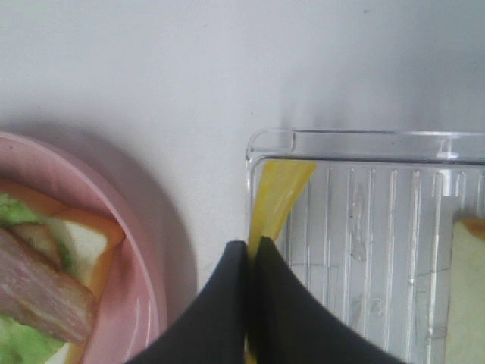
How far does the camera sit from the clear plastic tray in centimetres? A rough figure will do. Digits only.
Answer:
21
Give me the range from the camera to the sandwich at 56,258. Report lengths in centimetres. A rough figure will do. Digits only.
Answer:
20
